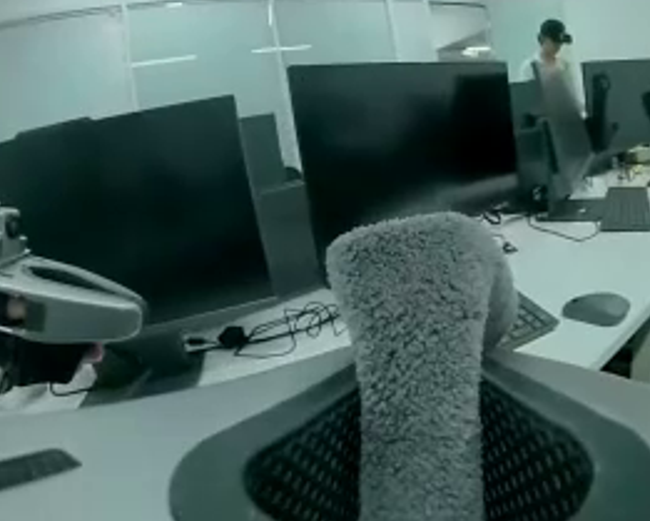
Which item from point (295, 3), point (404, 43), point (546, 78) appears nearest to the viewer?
point (546, 78)

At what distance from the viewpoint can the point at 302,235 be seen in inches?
35.06

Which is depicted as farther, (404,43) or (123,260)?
(404,43)

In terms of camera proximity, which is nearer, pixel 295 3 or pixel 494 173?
pixel 494 173

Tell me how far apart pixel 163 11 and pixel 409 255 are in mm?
3564

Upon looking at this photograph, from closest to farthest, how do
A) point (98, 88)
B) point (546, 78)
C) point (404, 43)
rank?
point (546, 78) → point (98, 88) → point (404, 43)

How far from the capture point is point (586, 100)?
43.46 inches

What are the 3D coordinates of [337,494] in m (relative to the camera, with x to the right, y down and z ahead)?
(0.001, 0.057, 0.090)

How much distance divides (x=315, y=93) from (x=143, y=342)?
0.508 m

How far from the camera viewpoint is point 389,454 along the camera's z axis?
0.285 ft

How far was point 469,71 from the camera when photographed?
0.740 m

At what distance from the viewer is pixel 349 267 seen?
0.089 m

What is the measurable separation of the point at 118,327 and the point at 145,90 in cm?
320.4

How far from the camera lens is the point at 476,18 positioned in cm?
371.3

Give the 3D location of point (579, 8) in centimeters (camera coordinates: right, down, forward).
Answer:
(264.5, -261.8, 279.2)

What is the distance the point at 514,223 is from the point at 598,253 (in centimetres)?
34.2

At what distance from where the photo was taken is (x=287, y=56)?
3131 mm

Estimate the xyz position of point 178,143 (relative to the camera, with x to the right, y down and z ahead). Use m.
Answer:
(-0.217, -0.158, 0.530)

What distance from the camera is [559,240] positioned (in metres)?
0.801

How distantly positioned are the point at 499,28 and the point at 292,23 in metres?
2.741

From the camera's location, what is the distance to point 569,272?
25.63 inches

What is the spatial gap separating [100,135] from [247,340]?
0.428 metres
